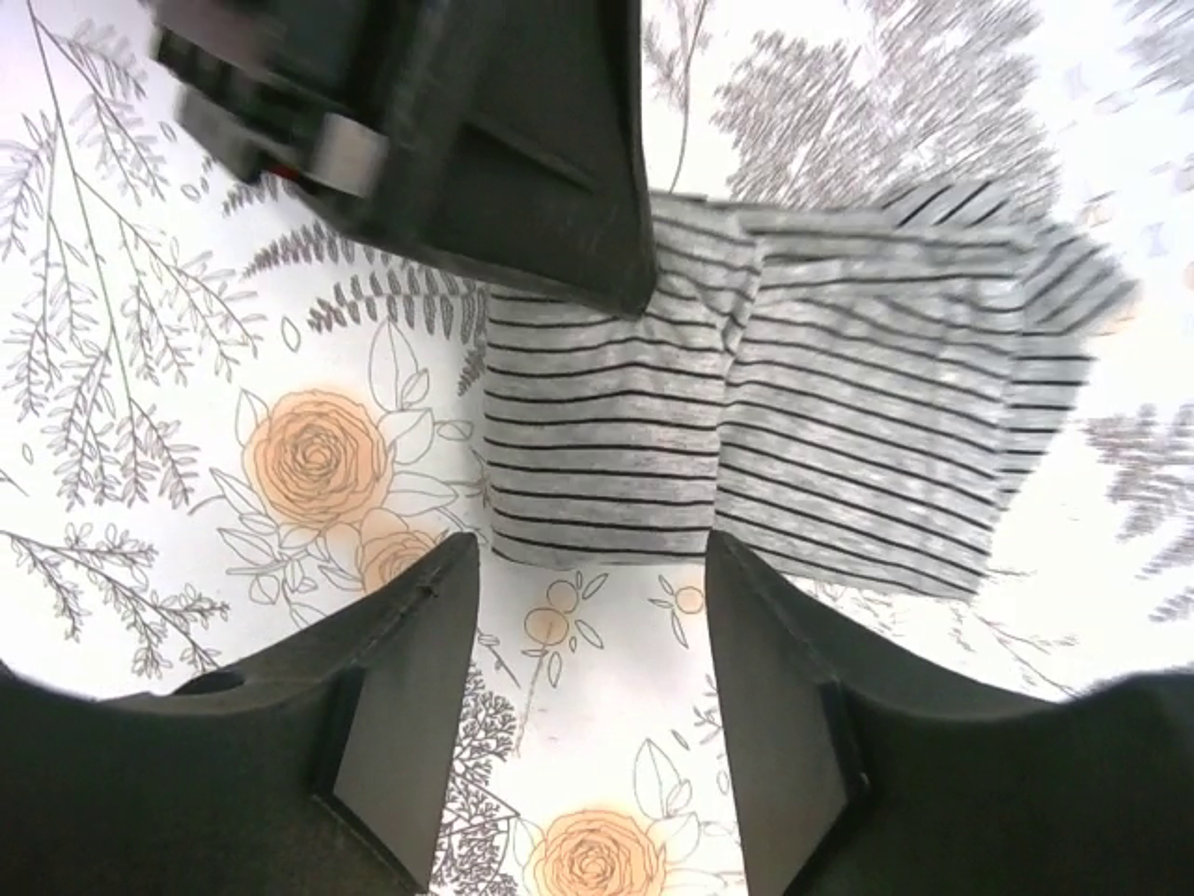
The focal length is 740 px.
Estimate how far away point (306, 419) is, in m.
0.21
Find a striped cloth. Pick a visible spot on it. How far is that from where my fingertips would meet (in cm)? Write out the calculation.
Where the fingertips would meet: pixel (590, 550), depth ~ 14.9 cm
Striped cloth: pixel (840, 387), depth ~ 18.9 cm
Forward = object depth - fingertip depth = 18.9 - 14.9 = 4.0 cm
Right of the fingertips ~ 6.4 cm
Down from the fingertips ~ -3.7 cm
Total distance = sqrt(forward**2 + right**2 + down**2) = sqrt(4.0**2 + 6.4**2 + (-3.7)**2) = 8.4 cm
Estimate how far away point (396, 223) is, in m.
0.11
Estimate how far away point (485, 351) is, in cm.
18.4
